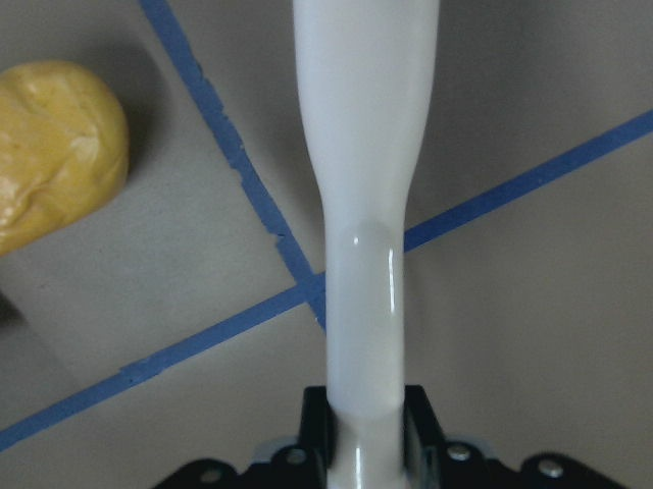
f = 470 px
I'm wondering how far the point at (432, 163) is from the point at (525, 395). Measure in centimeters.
14.2 cm
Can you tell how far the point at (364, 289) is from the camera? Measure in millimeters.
140 mm
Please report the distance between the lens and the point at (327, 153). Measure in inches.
5.5 in
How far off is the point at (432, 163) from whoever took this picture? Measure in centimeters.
21.5 cm
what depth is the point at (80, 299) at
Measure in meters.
0.220 m
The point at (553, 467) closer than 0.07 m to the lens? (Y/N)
N
